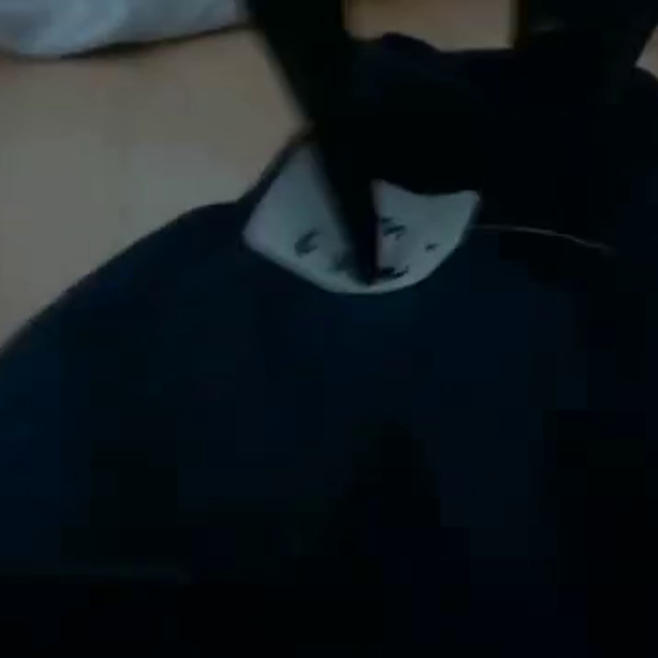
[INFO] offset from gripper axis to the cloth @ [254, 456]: Left: 4.2 centimetres, down: 0.9 centimetres.
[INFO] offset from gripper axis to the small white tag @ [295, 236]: Left: 4.0 centimetres, up: 2.6 centimetres.
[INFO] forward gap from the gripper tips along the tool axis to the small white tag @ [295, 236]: 5.0 centimetres.
